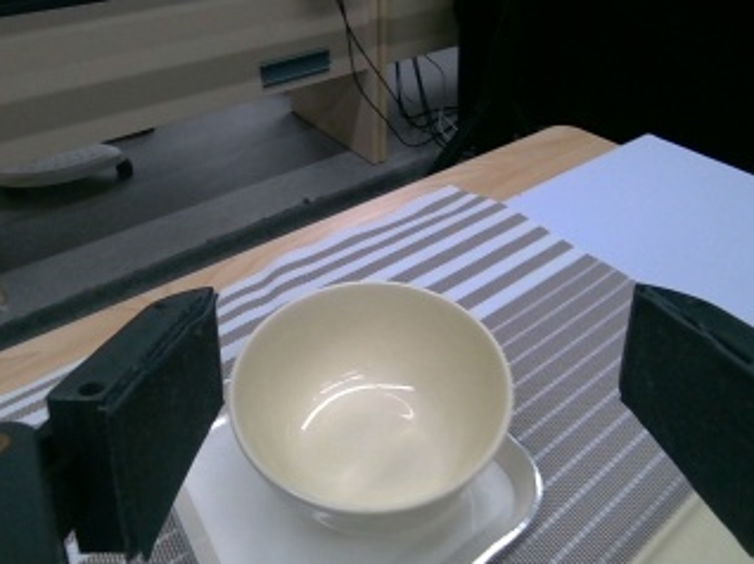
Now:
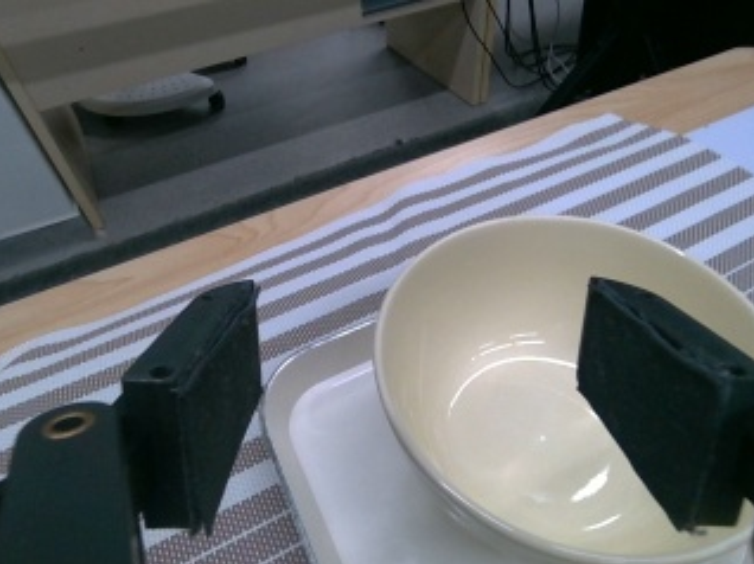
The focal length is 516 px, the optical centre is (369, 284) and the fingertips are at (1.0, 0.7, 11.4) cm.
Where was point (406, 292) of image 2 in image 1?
[255, 351]
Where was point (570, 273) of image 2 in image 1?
[388, 324]
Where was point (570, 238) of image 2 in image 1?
[387, 298]
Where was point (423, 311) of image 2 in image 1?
[271, 365]
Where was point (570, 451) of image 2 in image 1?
[395, 453]
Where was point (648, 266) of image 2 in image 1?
[444, 319]
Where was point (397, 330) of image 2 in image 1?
[248, 383]
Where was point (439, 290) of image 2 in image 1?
[284, 345]
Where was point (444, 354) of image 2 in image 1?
[292, 395]
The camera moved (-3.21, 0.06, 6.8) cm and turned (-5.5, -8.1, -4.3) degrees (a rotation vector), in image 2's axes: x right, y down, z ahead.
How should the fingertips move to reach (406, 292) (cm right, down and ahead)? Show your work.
In image 1: (255, 351)
Lens distortion: small
Corrected for the turn = (255, 351) rotated by (5.5, 8.1, 4.3) degrees = (327, 294)
Disparity in x = 327 - 406 = -79 px
Pixels from centre = 327 - 369 = -42 px
Depth = (focal length · move right - pixels from centre · move ahead) / disparity = (516 · (-3.21) - (-42) · 6.8) / (-79) = (-1656.36 - (-285.6)) / (-79) = -1370.76 / (-79) = 17.4 cm
Right of the camera = (x - centre x) · depth / focal length = (406 - 369) · 17.4 / 516 = 1.2 cm
Down from the camera = (y - centre y) · depth / focal length = (292 - 284) · 17.4 / 516 = 0.3 cm
From the fingertips = (right, down, depth) - fingertips = (1.2, 0.3, 17.4) - (1.0, 0.7, 11.4) = (0.2, -0.4, 6.0) cm
Would the fingertips close on that exact spot? no
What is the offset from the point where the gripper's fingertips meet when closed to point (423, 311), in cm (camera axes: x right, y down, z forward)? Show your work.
In image 1: (271, 365)
Lens distortion: small
Corrected for the turn = (271, 365) rotated by (5.5, 8.1, 4.3) degrees = (342, 309)
Disparity in x = 342 - 423 = -81 px
Pixels from centre = 342 - 369 = -27 px
Depth = (focal length · move right - pixels from centre · move ahead) / disparity = (516 · (-3.21) - (-27) · 6.8) / (-81) = (-1656.36 - (-183.6)) / (-81) = -1472.76 / (-81) = 18.2 cm
Right of the camera = (x - centre x) · depth / focal length = (423 - 369) · 18.2 / 516 = 1.9 cm
Down from the camera = (y - centre y) · depth / focal length = (311 - 284) · 18.2 / 516 = 1.0 cm
From the fingertips = (right, down, depth) - fingertips = (1.9, 1.0, 18.2) - (1.0, 0.7, 11.4) = (0.9, 0.3, 6.8) cm
Would the fingertips close on that exact spot? no
